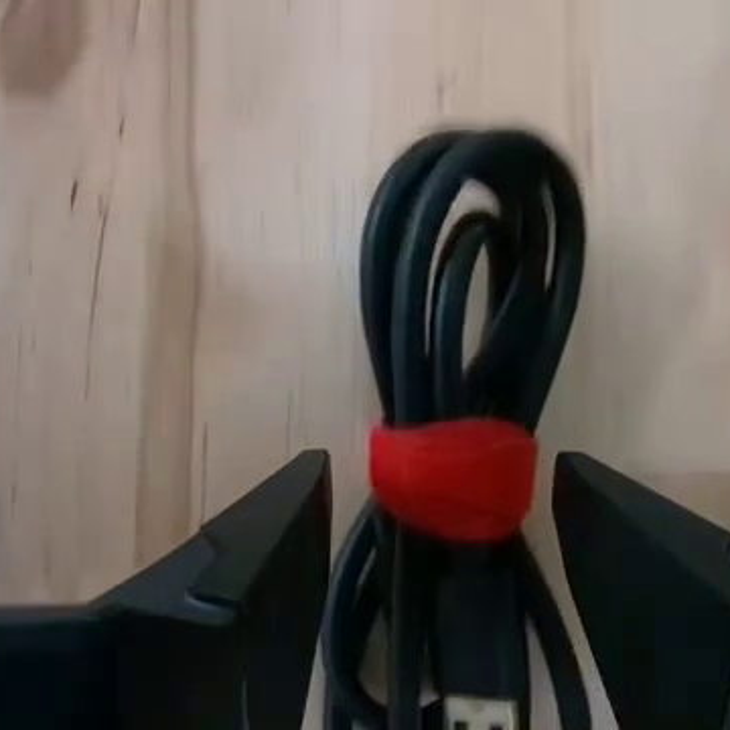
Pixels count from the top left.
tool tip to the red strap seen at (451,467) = 1.8 cm.
